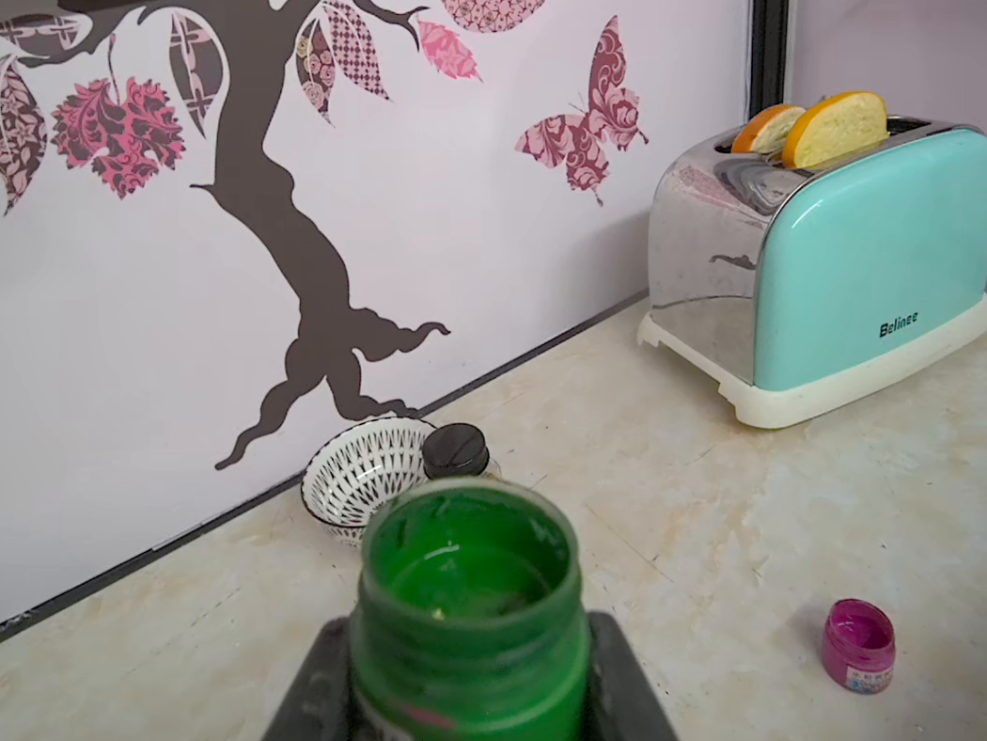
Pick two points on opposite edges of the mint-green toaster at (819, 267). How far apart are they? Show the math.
Real size ≈ 18.9 cm
Edges: (809, 418), (826, 163)
Size in pixels = √((826 − 809)² + (418 − 163)²) = 256 px
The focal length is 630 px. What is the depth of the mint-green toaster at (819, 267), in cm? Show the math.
Depth = focal length × real size / size in pixels = 630 × 18.9 / 256 = 46.5 cm
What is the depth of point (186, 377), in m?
0.539
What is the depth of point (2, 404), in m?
0.471
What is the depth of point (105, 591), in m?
0.493
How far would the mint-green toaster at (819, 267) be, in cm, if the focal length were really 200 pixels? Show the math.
Depth = focal length × real size / size in pixels = 200 × 18.9 / 256 = 14.8 cm
